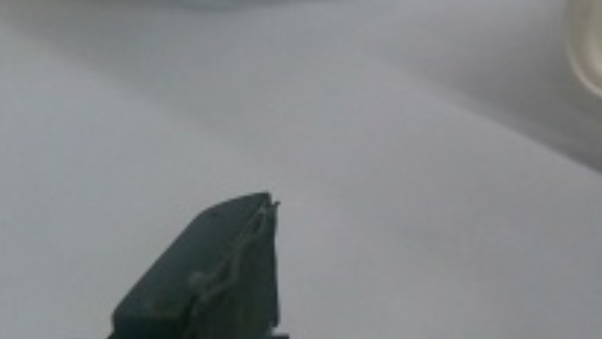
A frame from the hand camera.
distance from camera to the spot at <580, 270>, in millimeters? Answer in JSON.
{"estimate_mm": 152}
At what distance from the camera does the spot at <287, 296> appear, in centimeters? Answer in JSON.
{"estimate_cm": 16.9}
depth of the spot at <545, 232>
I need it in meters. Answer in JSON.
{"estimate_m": 0.162}
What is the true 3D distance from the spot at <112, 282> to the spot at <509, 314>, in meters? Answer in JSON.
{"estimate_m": 0.109}
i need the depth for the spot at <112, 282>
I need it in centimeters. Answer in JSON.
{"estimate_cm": 18.6}
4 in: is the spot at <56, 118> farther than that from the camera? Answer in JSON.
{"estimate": true}
